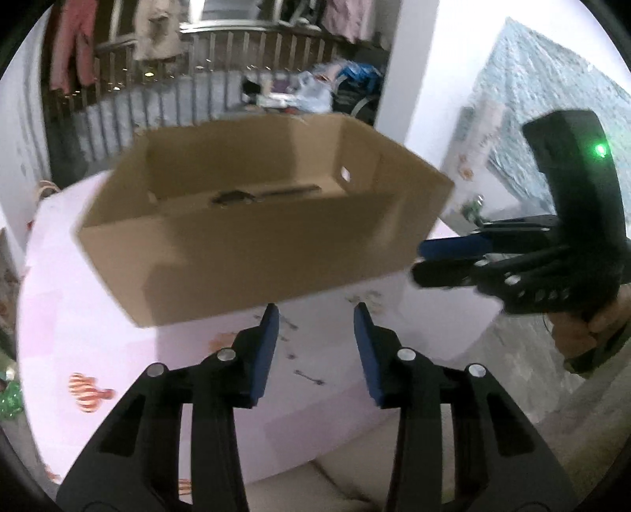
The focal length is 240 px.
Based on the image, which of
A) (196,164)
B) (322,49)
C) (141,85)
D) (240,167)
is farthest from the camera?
(322,49)

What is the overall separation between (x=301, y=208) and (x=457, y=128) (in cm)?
168.3

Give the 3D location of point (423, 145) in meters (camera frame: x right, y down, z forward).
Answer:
(0.638, -0.638, 1.254)

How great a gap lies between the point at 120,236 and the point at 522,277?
0.705 feet

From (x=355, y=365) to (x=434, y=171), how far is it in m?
0.194

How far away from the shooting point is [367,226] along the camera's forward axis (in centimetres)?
17.7

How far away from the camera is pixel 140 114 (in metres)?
1.405

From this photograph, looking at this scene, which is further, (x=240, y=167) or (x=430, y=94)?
(x=430, y=94)

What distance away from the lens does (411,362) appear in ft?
0.232

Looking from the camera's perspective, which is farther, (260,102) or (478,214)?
(478,214)

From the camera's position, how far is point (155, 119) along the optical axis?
4.960 ft

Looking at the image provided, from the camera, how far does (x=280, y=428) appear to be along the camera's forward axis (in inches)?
5.22

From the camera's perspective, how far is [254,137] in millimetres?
293

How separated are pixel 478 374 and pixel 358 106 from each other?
5.782 feet

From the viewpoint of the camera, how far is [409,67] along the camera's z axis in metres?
0.957

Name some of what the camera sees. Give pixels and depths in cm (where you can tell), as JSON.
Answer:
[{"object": "brown cardboard box", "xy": [252, 244], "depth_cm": 14.7}, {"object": "black wristwatch", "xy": [236, 196]}, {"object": "pink patterned tablecloth", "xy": [98, 315]}, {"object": "pale cushion", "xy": [355, 480]}]

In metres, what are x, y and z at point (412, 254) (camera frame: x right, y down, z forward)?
(0.101, 0.003, 0.242)

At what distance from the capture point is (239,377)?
6.8 cm
